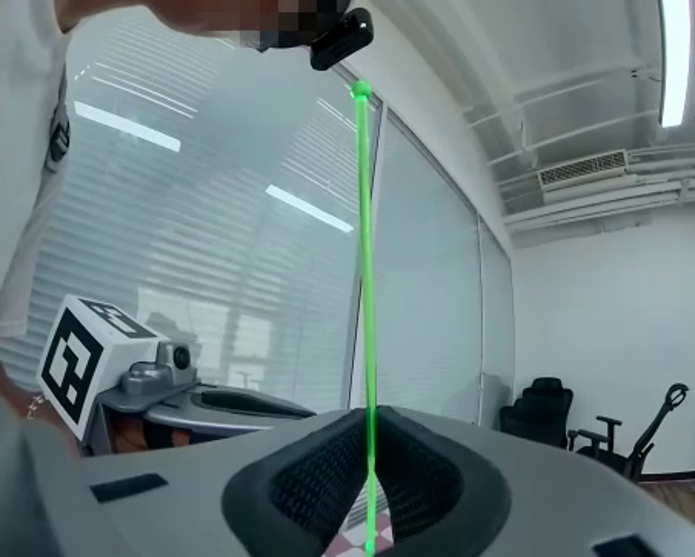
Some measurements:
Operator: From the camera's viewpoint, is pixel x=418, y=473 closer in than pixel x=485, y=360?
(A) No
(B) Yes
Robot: (B) Yes
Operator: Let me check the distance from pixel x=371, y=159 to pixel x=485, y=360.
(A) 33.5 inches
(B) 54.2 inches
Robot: (B) 54.2 inches
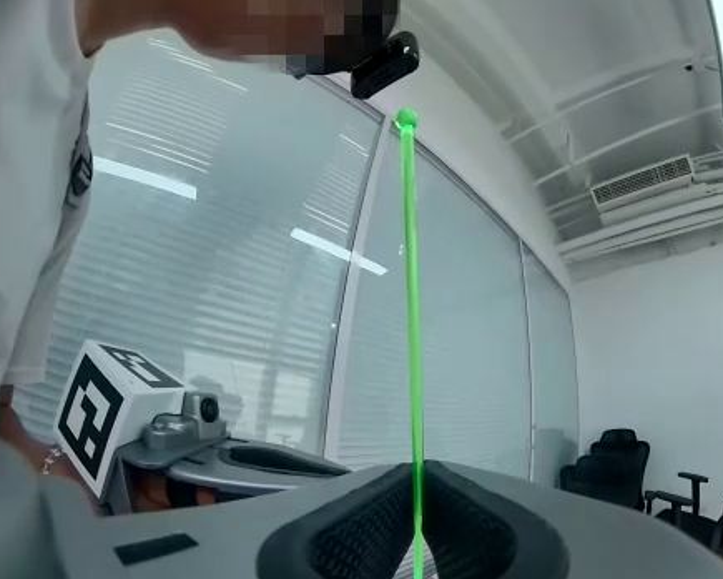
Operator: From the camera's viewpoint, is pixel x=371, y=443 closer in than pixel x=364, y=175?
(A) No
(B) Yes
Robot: (B) Yes
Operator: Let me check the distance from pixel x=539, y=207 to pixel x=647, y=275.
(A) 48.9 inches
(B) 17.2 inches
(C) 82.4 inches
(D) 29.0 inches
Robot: (A) 48.9 inches
